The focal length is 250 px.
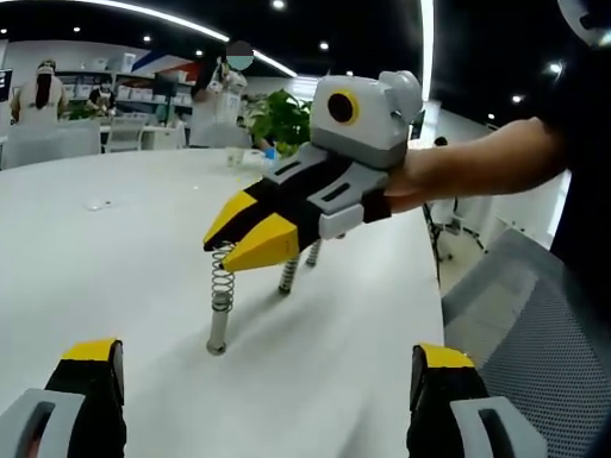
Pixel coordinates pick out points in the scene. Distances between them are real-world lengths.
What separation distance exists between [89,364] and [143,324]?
0.482ft

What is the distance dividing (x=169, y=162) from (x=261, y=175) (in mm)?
354

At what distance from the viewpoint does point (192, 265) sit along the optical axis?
0.930 ft

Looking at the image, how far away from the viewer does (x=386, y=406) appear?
16.5 centimetres

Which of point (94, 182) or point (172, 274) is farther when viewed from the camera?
point (94, 182)

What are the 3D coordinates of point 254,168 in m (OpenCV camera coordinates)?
(-0.207, -0.250, 0.998)

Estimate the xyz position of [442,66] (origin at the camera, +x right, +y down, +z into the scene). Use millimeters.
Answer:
(2335, -2609, 3026)

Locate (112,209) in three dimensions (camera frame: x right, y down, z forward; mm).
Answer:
(-344, -35, 356)

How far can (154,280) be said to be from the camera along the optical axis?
0.774 feet

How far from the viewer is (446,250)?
3.341 meters

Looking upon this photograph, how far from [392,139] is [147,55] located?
18.917ft

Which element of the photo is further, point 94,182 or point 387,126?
point 94,182

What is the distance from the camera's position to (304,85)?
16.028ft

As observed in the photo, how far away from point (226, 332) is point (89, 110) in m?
3.746

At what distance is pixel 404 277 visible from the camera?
398 millimetres

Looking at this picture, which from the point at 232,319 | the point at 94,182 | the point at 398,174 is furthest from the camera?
the point at 94,182

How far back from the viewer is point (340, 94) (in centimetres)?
16.5

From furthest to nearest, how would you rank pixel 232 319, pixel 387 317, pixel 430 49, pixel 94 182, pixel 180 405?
pixel 430 49 > pixel 94 182 > pixel 387 317 > pixel 232 319 > pixel 180 405

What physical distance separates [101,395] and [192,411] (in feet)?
0.356

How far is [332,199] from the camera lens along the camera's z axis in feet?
0.561

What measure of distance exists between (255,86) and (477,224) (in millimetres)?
5745

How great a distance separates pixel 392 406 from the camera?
0.165 metres

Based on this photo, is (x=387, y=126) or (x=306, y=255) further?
(x=306, y=255)
